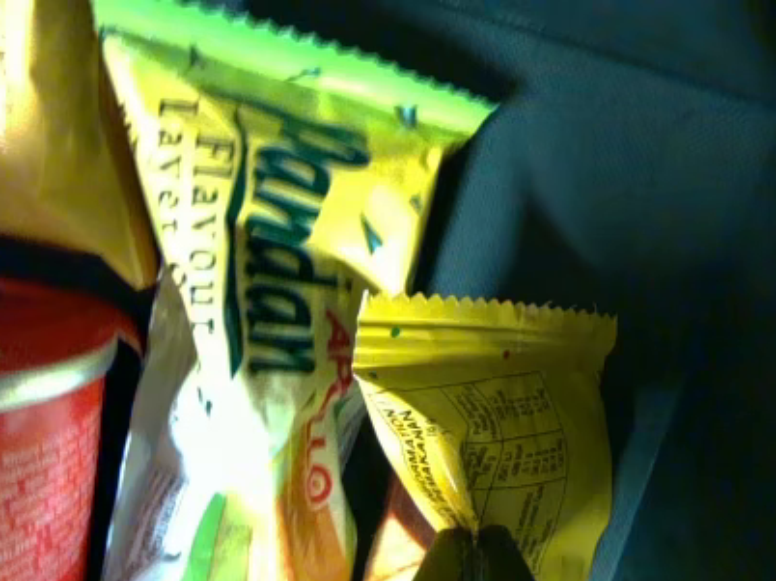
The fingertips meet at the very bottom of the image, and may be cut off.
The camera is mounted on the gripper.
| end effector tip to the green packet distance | 68 mm. |
